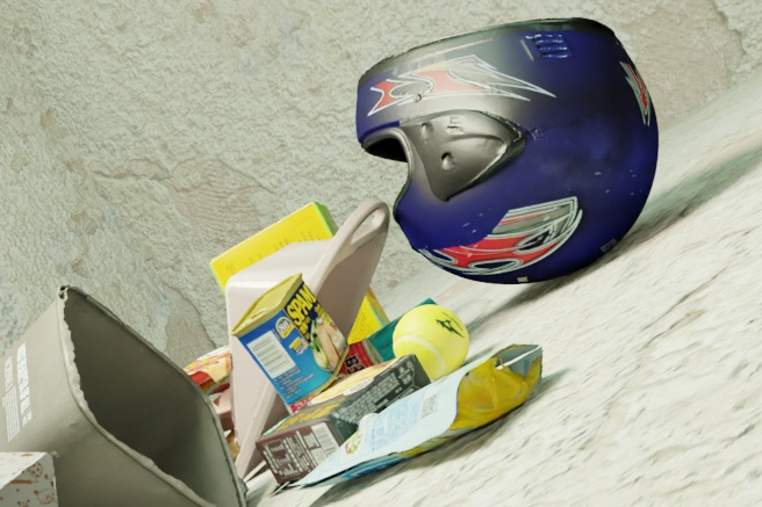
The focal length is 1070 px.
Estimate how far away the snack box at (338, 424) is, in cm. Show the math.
Opposite edges: (268, 466), (417, 358)
True span: about 15.0 cm
Span in pixels = sqrt((417 - 268)^2 + (466 - 358)^2) = 184 px
Distance = focal length * true span / span in pixels = 1070 * 15.0 / 184 = 87.2 cm
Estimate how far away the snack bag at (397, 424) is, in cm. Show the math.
Opposite edges: (285, 486), (541, 355)
True span: about 18.9 cm
Span in pixels = sqrt((541 - 285)^2 + (486 - 355)^2) = 288 px
Distance = focal length * true span / span in pixels = 1070 * 18.9 / 288 = 70.2 cm
